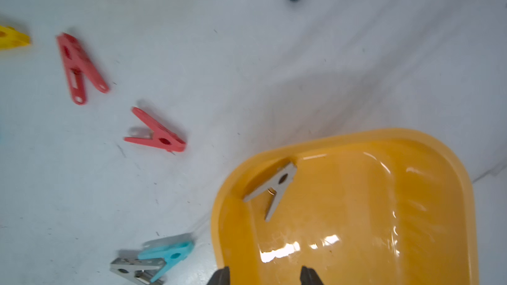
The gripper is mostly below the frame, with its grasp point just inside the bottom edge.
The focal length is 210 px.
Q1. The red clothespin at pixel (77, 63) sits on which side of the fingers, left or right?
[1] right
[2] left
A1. 2

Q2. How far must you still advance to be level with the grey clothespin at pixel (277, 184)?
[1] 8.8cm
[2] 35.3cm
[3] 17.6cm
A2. 1

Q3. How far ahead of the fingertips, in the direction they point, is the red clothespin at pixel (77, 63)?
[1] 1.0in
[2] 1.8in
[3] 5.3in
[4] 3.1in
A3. 3

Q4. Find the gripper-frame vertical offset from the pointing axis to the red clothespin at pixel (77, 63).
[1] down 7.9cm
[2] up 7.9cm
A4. 2

